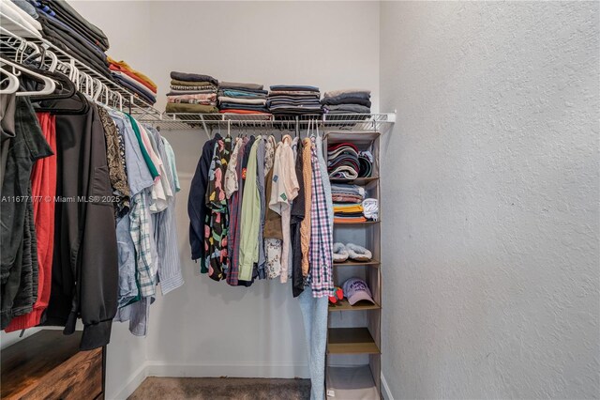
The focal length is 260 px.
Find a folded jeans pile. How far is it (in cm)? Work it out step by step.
Location: (293, 100)
Edge pixels: (267, 100), (319, 100)
Apparent span = 319 - 267 = 52 px
Real span ≈ 25.4 cm
Distance = focal length · real span / apparent span = 260 · 25.4 / 52 = 127.0 cm
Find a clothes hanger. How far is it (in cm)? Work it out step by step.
Location: (61, 96)
Edge pixels: (24, 67), (86, 111)
Apparent span = √((86 - 24)² + (111 - 67)²) = 76 px
Real span ≈ 21.3 cm
Distance = focal length · real span / apparent span = 260 · 21.3 / 76 = 72.9 cm
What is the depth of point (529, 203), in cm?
64.6
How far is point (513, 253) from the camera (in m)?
0.67
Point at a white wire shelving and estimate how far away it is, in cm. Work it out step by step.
Location: (273, 122)
Edge pixels: (142, 120), (395, 120)
Apparent span = 395 - 142 = 253 px
Real span ≈ 133.0 cm
Distance = focal length · real span / apparent span = 260 · 133.0 / 253 = 136.7 cm
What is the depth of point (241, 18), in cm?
155.1
